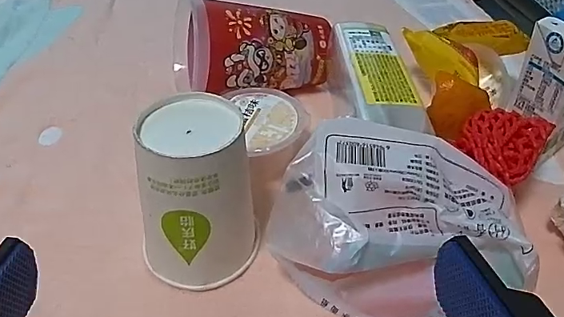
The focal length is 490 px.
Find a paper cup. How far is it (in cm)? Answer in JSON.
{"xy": [190, 146], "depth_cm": 22.0}
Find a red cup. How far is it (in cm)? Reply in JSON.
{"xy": [230, 45], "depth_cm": 33.9}
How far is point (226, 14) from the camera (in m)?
0.34
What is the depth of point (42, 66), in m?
0.44
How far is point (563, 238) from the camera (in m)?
0.26
